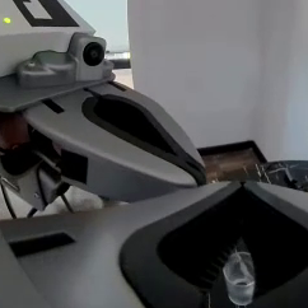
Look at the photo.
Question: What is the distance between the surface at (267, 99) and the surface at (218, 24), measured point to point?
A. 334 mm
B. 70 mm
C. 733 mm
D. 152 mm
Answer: C

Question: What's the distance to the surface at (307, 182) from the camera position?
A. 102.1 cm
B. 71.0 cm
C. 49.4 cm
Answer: C

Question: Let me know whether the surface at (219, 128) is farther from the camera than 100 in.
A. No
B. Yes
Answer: A

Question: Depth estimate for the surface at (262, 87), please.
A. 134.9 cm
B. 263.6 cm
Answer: A

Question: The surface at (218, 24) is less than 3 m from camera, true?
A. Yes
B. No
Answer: A

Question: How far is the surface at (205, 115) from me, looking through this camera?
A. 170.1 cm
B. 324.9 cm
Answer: A

